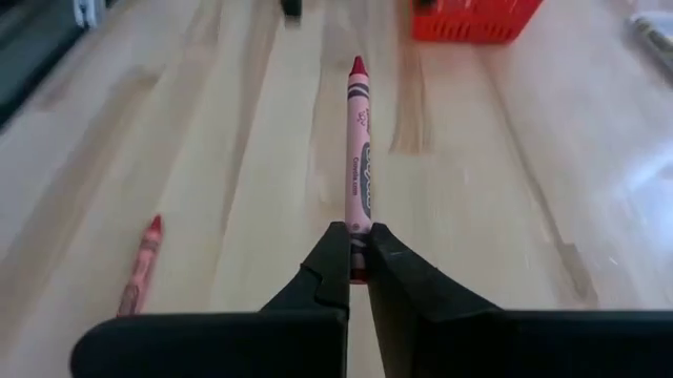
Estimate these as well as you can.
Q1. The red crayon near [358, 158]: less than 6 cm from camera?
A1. No

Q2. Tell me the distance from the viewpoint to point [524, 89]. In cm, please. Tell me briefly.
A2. The estimated depth of point [524, 89] from the camera is 27 cm.

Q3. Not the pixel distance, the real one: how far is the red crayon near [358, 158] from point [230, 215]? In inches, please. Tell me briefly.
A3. The vector from the red crayon near [358, 158] to point [230, 215] has a length of 5 in.

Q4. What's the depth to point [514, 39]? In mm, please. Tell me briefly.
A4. The z-distance from the camera to point [514, 39] is 308 mm.

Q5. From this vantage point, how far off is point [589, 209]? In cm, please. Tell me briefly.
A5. The distance between the lens and point [589, 209] is 20 cm.

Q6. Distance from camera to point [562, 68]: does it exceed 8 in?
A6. Yes

